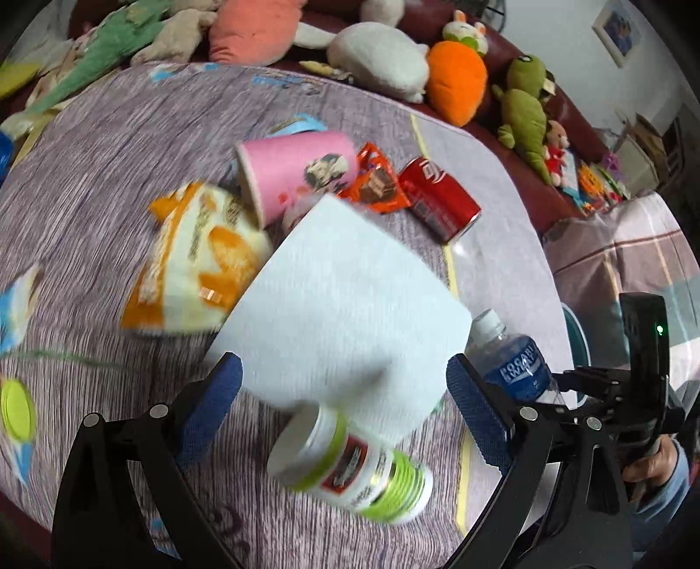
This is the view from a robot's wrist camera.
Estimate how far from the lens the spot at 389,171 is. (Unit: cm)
24.5 centimeters

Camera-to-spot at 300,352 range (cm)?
13.8 centimeters

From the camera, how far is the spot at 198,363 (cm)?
15.1 centimeters

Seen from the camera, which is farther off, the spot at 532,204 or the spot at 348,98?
the spot at 532,204

